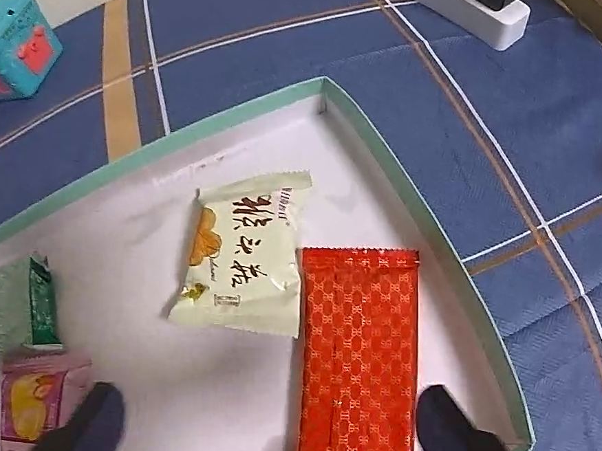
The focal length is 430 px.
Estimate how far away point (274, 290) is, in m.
0.205
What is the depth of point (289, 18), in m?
0.301
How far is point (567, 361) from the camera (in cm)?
18.2
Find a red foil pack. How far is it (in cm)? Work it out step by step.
Position in the image: (359, 293)
Endpoints: (303, 370), (417, 370)
Span in the image = 417 - 303 = 114 px
Actual span ≈ 5.4 cm
Distance from the camera = focal length · actual span / span in the image = 430 · 5.4 / 114 = 20.4 cm
